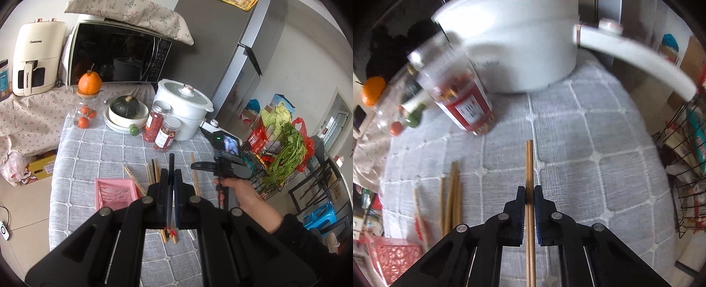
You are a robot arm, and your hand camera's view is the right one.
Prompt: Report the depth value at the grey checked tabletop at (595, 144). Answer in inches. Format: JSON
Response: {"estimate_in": 6.1}

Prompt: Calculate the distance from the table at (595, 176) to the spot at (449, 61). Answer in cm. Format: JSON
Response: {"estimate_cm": 19.4}

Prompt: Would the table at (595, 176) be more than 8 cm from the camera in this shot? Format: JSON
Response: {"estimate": true}

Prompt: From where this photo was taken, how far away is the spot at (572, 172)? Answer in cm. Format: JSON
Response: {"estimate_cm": 14.8}

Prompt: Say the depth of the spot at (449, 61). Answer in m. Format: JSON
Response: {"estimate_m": 0.086}

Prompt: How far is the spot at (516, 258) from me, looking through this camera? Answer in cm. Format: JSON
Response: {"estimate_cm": 12.0}

